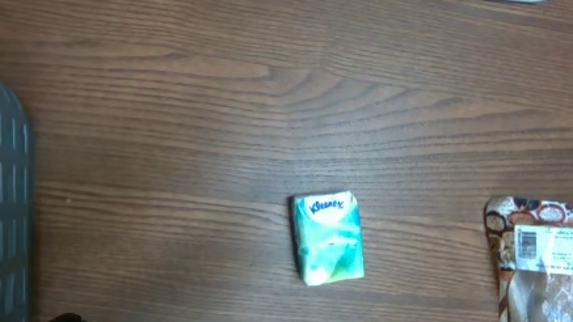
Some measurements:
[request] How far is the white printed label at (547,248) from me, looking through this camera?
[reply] The white printed label at (547,248) sits about 38.9 cm away.
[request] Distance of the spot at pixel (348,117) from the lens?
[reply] Roughly 39.4 cm from the viewpoint.
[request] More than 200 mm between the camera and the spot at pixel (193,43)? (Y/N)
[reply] Y
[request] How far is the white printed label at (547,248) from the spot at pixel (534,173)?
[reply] Approximately 7.4 cm.
